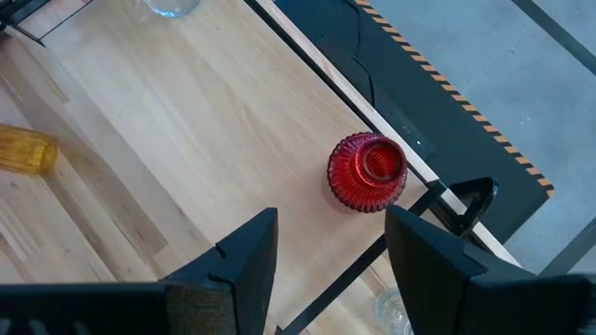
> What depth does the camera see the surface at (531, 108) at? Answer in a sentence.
That's 133.9 centimetres.
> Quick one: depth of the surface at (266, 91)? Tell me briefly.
Around 31.9 centimetres.
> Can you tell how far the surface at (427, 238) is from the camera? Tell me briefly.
Somewhere near 7.8 centimetres.
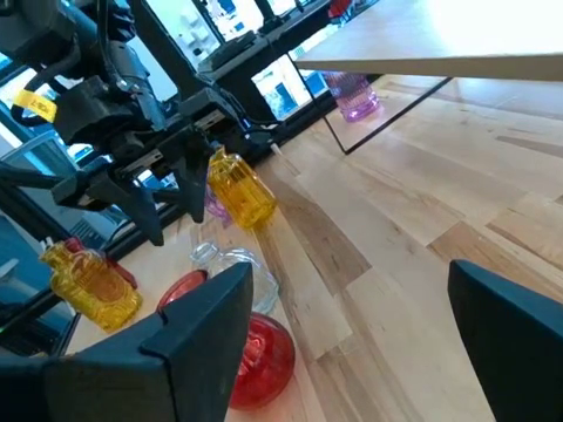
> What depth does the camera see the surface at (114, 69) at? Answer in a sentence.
That's 36.1 centimetres.
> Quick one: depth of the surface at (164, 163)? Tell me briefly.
Around 38.1 centimetres.
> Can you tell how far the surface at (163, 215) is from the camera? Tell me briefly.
Somewhere near 75.4 centimetres.
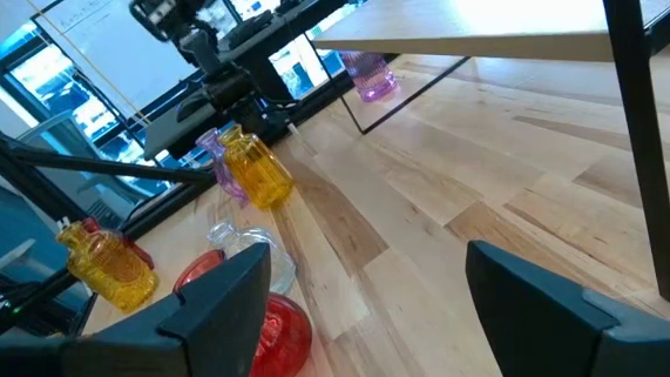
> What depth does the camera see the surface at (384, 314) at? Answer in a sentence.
That's 28.0 centimetres.
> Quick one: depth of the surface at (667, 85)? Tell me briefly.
Around 30.7 centimetres.
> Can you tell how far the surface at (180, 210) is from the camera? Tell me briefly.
Somewhere near 72.1 centimetres.
